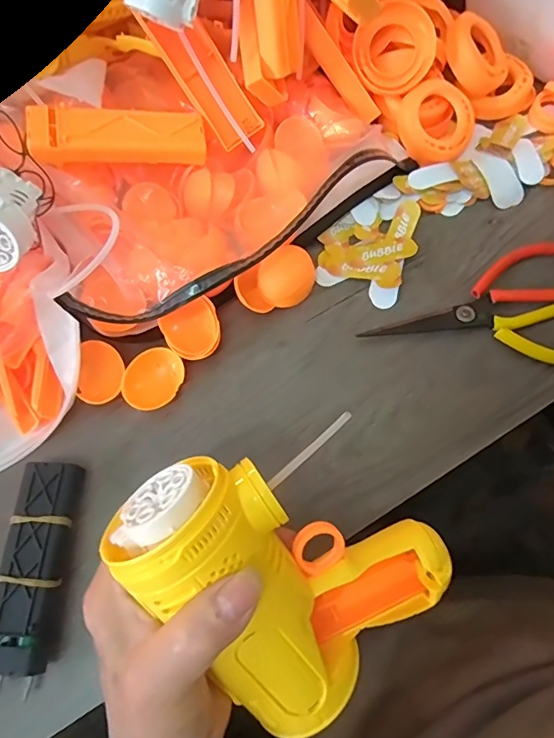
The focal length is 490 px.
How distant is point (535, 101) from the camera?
0.39 meters

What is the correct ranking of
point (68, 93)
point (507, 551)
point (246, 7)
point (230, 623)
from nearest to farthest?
point (230, 623), point (246, 7), point (68, 93), point (507, 551)

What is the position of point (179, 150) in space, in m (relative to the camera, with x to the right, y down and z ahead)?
(-0.066, -0.147, 0.327)

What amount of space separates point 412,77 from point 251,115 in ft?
0.41

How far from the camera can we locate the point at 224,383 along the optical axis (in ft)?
1.06

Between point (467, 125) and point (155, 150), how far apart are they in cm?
22.8

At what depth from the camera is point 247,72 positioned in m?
0.31

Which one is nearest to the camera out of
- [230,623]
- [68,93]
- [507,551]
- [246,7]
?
[230,623]

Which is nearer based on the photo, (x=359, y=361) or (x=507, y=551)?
(x=359, y=361)

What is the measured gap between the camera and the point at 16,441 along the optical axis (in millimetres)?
313

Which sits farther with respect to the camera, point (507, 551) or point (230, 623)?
point (507, 551)

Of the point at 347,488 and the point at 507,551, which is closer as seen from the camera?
the point at 347,488

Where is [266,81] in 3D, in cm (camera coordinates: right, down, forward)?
(-0.7, -18.7, 31.6)

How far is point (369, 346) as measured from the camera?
0.32 meters

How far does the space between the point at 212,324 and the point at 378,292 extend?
0.388 feet

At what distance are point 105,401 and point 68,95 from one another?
0.21 meters

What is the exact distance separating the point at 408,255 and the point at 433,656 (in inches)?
10.11

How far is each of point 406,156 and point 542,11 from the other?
131mm

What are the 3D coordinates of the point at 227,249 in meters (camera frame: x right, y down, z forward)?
(-0.032, -0.079, 0.320)

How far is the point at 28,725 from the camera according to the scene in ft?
0.86

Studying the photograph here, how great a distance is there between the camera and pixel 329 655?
0.738 feet

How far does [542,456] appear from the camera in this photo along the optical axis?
0.45m

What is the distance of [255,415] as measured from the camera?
31.6 centimetres
